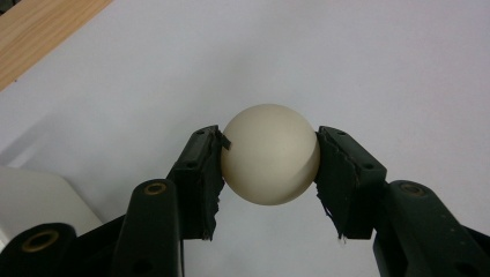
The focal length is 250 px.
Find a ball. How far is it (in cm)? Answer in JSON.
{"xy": [269, 154], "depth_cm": 9.1}
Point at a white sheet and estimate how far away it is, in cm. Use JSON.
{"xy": [357, 64], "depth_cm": 23.8}
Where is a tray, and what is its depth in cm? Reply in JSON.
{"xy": [35, 202], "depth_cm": 15.5}
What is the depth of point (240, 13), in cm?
25.1
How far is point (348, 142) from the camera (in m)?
0.090
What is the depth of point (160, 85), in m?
0.236
